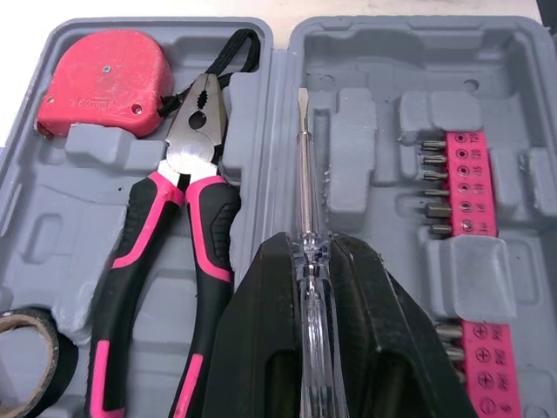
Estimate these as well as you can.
Question: Can you measure the spot at (236, 165) to the tape roll located at (36, 348)?
Answer: I'd say 0.106 m.

Question: At which pixel can you see a screwdriver, and how far away, in m?
Answer: (305, 174), 0.114 m

Question: In the actual world, the spot at (302, 286) is how far from the spot at (163, 162)?
Answer: My estimate is 0.093 m.

Question: What distance separates the tape measure located at (104, 83) from the spot at (307, 31)?
Answer: They're about 0.100 m apart.

